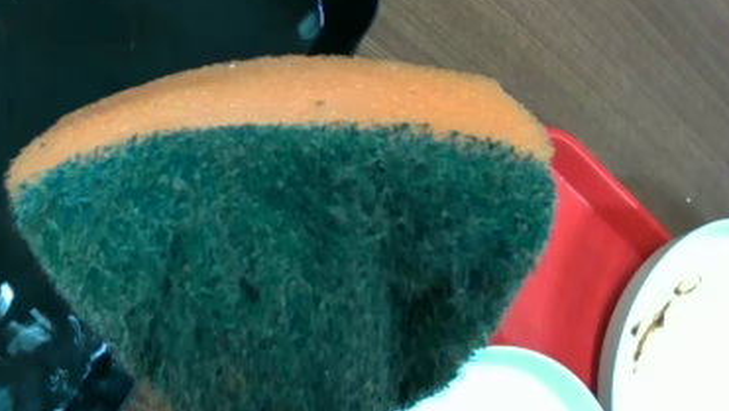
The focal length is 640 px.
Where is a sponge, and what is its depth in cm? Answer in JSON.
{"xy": [283, 209], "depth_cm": 6.1}
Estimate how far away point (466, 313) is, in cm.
6.9
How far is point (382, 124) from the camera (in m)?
0.061
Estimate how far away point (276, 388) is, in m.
0.064
